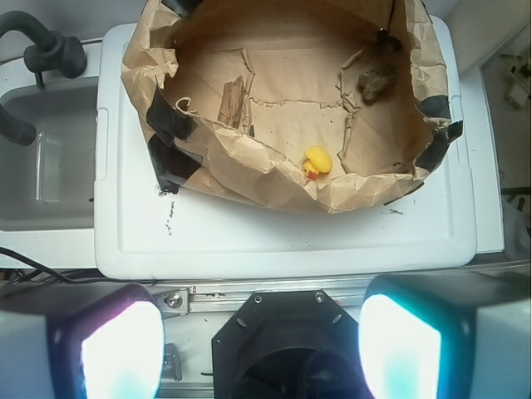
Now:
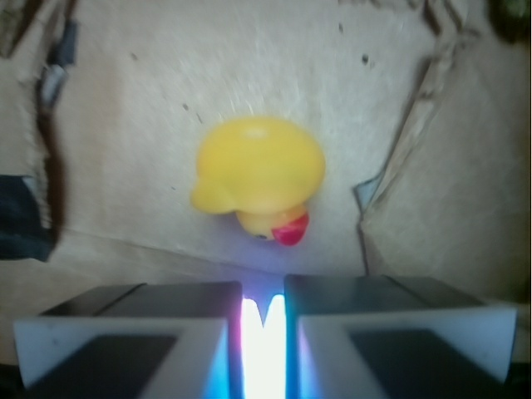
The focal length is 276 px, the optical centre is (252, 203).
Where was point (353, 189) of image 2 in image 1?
[337, 154]
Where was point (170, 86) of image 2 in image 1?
[282, 138]
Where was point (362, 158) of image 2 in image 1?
[336, 146]
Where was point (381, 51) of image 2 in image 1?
[334, 119]
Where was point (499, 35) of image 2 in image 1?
[366, 105]
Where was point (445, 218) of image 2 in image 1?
[363, 156]
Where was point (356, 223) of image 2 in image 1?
[340, 162]
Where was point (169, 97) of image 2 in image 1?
[283, 141]
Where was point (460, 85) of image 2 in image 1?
[357, 122]
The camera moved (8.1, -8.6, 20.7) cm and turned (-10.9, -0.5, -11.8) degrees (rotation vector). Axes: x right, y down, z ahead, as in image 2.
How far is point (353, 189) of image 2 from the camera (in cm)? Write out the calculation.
In image 1: (337, 154)
Lens distortion: small
Corrected for the turn = (337, 154) rotated by (10.9, 0.5, 11.8) degrees = (358, 118)
Disparity in y = 118 - 189 = -71 px
Pixels from centre = 118 - 203 = -85 px
Depth = (focal length * move down - pixels from centre * move ahead) / disparity = (276 * (-8.6) - (-85) * 20.7) / (-71) = (-2373.6 - (-1759.5)) / (-71) = -614.1 / (-71) = 8.6 cm
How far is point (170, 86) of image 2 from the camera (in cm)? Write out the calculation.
In image 1: (282, 138)
Lens distortion: small
Corrected for the turn = (282, 138) rotated by (10.9, 0.5, 11.8) degrees = (306, 88)
Disparity in x = 306 - 170 = 136 px
Pixels from centre = 306 - 252 = 54 px
Depth = (focal length * move right - pixels from centre * move ahead) / disparity = (276 * 8.1 - 54 * 20.7) / 136 = (2235.6 - 1117.8) / 136 = 1117.8 / 136 = 8.2 cm
